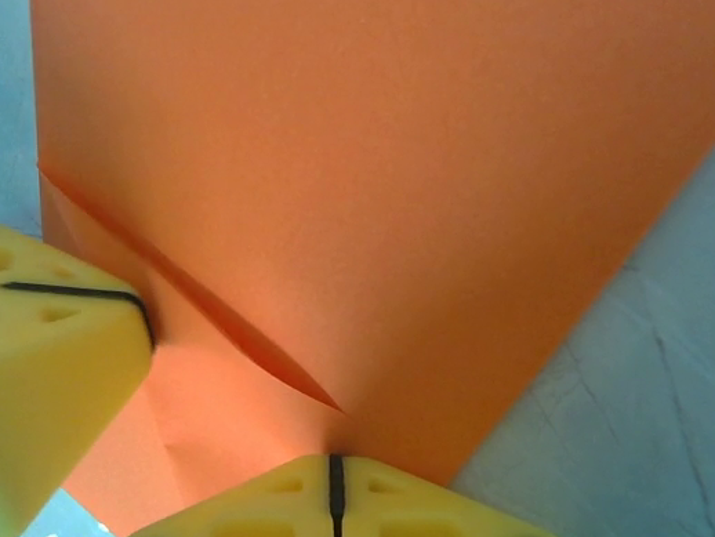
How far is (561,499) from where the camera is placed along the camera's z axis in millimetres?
72

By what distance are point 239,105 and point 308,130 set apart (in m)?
0.012

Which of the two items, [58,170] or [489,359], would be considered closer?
[489,359]

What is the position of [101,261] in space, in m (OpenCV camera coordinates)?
(-0.050, -0.001, 0.104)

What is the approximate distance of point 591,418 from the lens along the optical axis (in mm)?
65

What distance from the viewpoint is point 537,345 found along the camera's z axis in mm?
65

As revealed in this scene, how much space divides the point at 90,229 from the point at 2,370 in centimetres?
3.8

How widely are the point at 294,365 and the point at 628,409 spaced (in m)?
0.049

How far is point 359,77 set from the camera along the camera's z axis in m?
0.063

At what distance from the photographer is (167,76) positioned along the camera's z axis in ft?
0.256

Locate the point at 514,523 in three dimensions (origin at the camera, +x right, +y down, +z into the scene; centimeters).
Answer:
(2.0, 3.2, 6.8)

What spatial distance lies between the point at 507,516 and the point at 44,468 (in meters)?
0.069

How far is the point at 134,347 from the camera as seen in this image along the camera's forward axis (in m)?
0.094

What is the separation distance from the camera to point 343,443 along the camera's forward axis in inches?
3.52

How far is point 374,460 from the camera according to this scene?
0.283 ft

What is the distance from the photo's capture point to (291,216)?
77mm

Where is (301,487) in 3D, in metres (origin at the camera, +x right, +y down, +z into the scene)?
(-0.008, 0.032, 0.078)

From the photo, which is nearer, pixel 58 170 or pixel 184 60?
pixel 184 60

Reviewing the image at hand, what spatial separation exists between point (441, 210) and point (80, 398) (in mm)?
65

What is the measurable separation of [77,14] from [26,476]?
72 millimetres
